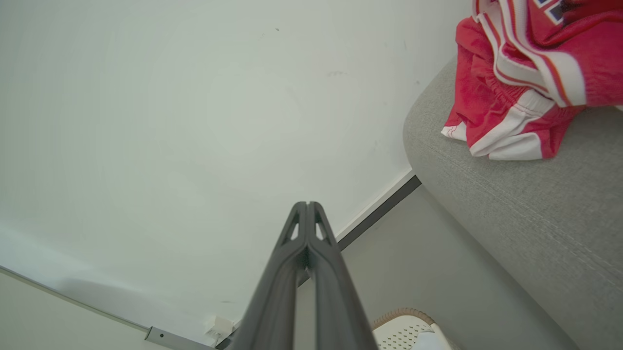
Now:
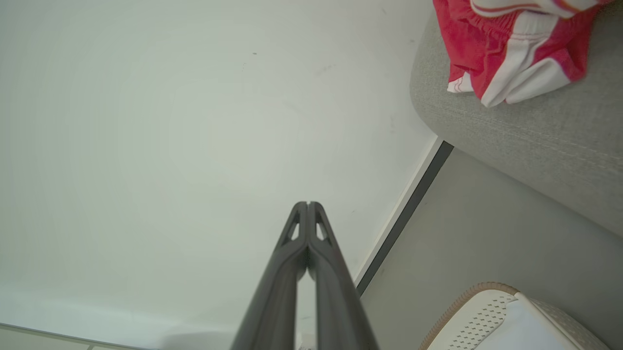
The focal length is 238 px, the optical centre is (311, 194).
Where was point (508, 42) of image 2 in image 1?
[510, 108]
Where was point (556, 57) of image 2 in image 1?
[540, 134]
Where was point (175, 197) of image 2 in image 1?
[136, 136]
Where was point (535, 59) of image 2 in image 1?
[524, 130]
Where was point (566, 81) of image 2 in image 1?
[539, 156]
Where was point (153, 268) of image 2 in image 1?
[80, 202]
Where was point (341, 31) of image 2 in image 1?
[363, 46]
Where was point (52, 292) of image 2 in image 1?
out of view
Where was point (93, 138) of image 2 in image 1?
[69, 38]
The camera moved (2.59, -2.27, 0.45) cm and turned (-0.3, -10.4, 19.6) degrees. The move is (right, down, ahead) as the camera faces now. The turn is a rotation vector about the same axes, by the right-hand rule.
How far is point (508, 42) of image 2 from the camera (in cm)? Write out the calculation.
Same point in image 1: (510, 108)
Lens distortion: too large to triangulate
Estimated depth ≈ 14.4 cm
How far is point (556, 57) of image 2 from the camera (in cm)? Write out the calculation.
Same point in image 1: (540, 134)
Lens distortion: too large to triangulate
Estimated depth ≈ 13.6 cm
